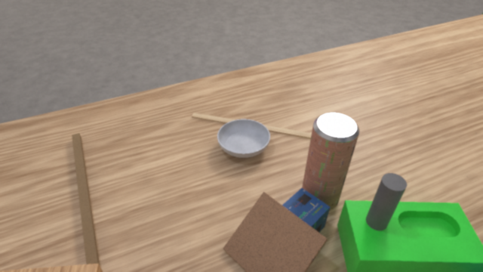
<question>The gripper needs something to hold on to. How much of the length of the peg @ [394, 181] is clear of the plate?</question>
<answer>roughly 6.9 cm</answer>
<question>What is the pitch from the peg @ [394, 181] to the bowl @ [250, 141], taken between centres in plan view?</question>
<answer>roughly 24.0 cm</answer>
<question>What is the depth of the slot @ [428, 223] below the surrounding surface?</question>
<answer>roughly 1.1 cm</answer>
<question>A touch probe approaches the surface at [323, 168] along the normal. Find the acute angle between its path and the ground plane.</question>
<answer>roughly 0°</answer>
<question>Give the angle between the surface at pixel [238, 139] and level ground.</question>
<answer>roughly 0°</answer>
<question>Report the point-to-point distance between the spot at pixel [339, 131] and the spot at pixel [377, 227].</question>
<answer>roughly 11.4 cm</answer>
